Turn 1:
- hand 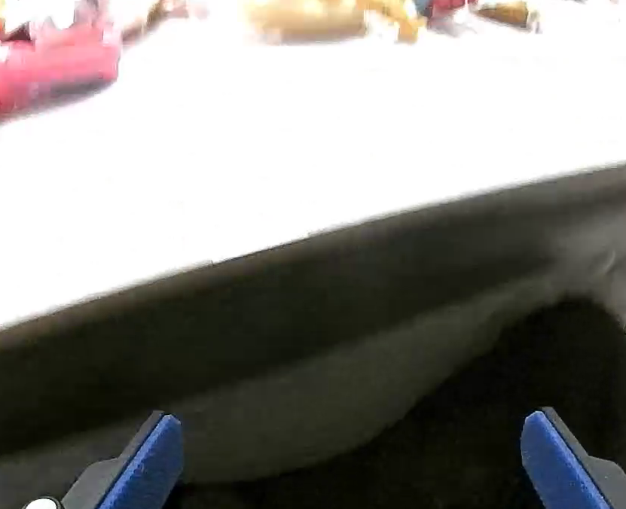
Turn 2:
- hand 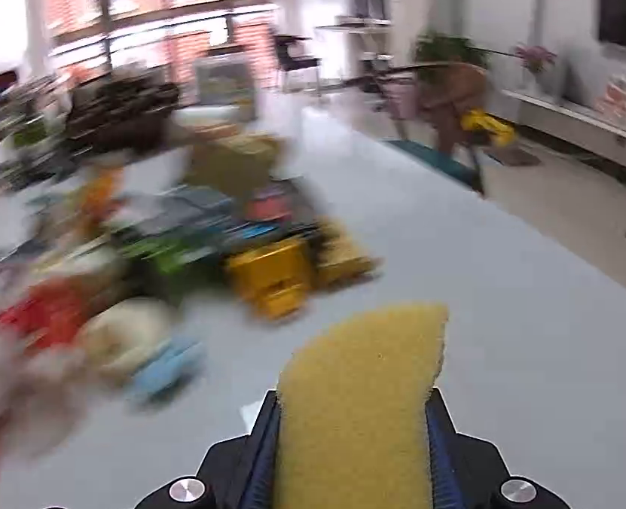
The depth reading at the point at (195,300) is 0.33 meters.
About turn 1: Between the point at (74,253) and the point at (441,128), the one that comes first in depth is the point at (74,253).
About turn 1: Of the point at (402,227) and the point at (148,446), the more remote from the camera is the point at (402,227).
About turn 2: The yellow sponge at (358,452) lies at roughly 0.09 meters from the camera.
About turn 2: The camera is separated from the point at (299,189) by 0.38 meters.
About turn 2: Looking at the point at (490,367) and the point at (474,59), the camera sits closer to the point at (490,367).
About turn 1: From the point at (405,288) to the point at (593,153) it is 0.11 meters.
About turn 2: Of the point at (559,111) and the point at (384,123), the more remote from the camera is the point at (384,123).
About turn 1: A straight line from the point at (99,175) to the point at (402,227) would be 0.10 meters long.
